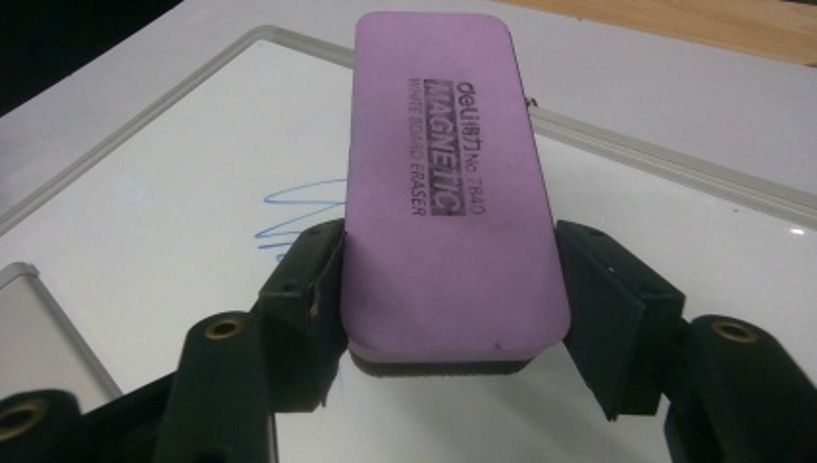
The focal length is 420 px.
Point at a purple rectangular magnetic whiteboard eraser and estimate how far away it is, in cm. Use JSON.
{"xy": [455, 298], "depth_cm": 8.6}
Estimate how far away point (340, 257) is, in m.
0.087
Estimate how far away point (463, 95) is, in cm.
11.9
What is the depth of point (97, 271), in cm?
24.5
